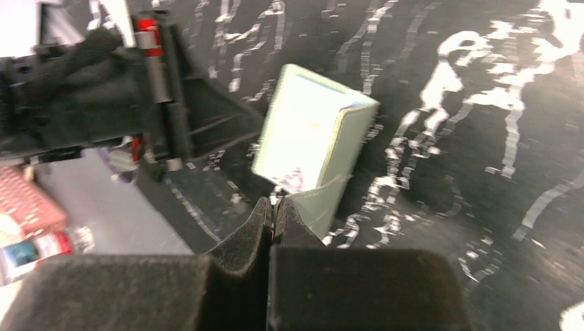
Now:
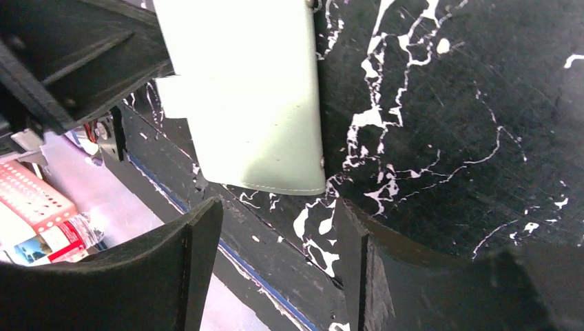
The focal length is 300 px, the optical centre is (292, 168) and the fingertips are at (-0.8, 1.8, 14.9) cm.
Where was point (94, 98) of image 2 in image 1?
[204, 146]
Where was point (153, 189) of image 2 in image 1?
[183, 211]
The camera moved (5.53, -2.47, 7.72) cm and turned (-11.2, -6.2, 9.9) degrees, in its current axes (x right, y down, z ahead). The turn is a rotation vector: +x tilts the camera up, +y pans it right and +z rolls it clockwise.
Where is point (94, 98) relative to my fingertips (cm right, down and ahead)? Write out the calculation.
Same point in image 1: (204, 146)
Lens distortion: small
With the camera's turn undone = (204, 146) rotated by (11.2, 6.2, -9.9) degrees = (229, 100)
Shift in x = 229 - 94 = 135 px
Pixels from centre = 229 - 292 = -63 px
Depth = (focal length · move right - pixels from centre · move ahead) / shift = (300 · 5.53 - (-63) · 7.72) / 135 = (1659 - (-486.36)) / 135 = 2145.36 / 135 = 15.9 cm
Right of the camera ≈ -10.7 cm
Down from the camera ≈ -3.8 cm
From the fingertips = (right, down, depth) - fingertips = (-10.7, -3.8, 15.9) - (-0.8, 1.8, 14.9) = (-9.9, -5.6, 1.0) cm
Between the fingers? no
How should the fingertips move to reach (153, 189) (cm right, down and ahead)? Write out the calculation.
Same point in image 1: (183, 211)
Lens distortion: small
With the camera's turn undone = (183, 211) rotated by (11.2, 6.2, -9.9) degrees = (223, 166)
Shift in x = 223 - 153 = 70 px
Pixels from centre = 223 - 292 = -69 px
Depth = (focal length · move right - pixels from centre · move ahead) / shift = (300 · 5.53 - (-69) · 7.72) / 70 = (1659 - (-532.68)) / 70 = 2191.68 / 70 = 31.3 cm
Right of the camera ≈ -14.7 cm
Down from the camera ≈ 2.2 cm
From the fingertips = (right, down, depth) - fingertips = (-14.7, 2.2, 31.3) - (-0.8, 1.8, 14.9) = (-13.9, 0.4, 16.4) cm
Between the fingers? no
